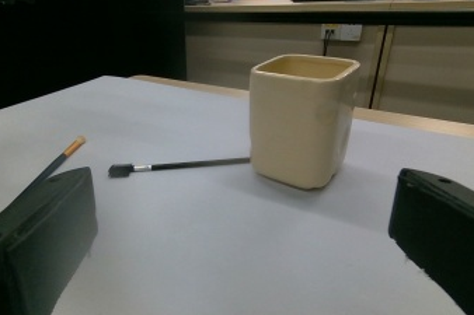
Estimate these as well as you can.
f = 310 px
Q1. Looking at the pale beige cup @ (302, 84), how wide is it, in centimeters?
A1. approx. 9.3 cm

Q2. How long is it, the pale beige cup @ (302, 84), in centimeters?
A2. approx. 13.5 cm

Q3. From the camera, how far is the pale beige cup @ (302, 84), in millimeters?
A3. approx. 243 mm

